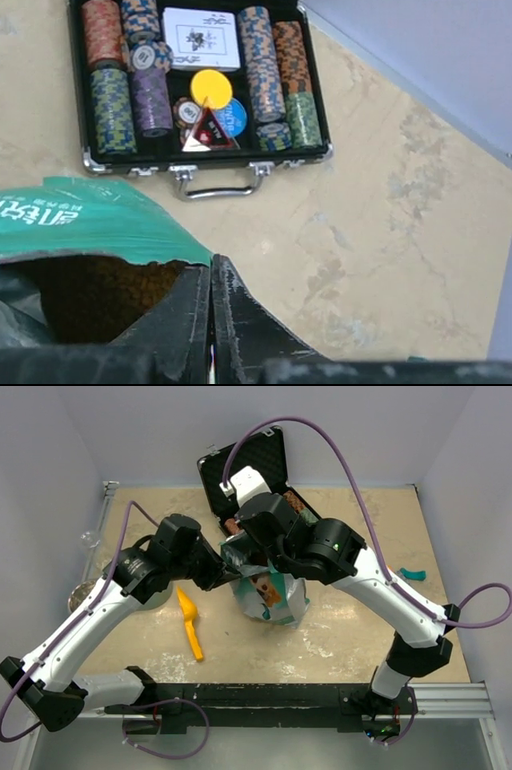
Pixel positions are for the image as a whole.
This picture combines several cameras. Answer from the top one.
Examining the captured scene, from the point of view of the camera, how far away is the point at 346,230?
64.7cm

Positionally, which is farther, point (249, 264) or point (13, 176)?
point (249, 264)

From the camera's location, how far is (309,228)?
2.041 ft

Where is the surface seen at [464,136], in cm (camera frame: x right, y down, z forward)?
(31.9, -8.6, 78.7)

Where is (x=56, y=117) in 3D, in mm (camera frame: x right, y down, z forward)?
(-212, -80, 508)

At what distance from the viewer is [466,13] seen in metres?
0.64

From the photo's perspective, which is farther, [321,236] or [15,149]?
[321,236]

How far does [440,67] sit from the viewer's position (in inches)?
28.68

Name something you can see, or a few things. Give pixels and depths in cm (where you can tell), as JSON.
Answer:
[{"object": "black case", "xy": [196, 64], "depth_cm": 56.9}, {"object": "kibble", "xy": [94, 293]}]

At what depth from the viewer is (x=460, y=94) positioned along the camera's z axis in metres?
0.76

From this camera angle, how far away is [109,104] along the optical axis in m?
0.49

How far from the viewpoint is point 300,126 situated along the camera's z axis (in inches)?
23.49

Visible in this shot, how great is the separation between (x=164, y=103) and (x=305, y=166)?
8.25 inches

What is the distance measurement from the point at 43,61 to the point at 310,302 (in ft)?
1.35

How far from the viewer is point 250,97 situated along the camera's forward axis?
59.3 cm

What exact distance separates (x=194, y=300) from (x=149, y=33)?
483 mm

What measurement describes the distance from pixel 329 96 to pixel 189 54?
213mm

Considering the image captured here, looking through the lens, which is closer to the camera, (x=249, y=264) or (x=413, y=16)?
(x=249, y=264)
